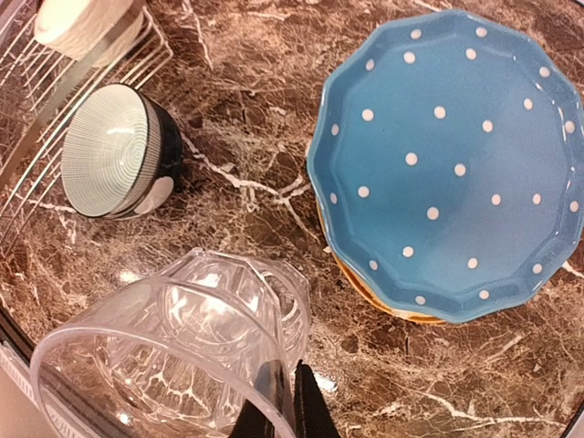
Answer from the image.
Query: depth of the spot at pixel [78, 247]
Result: about 0.312 meters
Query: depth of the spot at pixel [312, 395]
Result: about 0.073 meters
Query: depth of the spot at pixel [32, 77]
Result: about 0.355 meters
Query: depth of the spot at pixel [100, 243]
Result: about 0.304 meters
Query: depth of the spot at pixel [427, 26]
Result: about 0.152 meters
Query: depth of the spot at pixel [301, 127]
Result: about 0.263 meters
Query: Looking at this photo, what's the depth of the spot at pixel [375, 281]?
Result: about 0.187 meters
